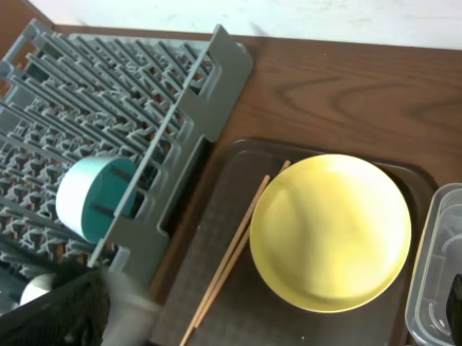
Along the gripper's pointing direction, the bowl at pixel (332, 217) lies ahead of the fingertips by 285 mm.
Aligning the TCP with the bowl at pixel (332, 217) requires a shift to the right.
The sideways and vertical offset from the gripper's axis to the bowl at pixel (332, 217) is 68 mm to the right and 145 mm down.
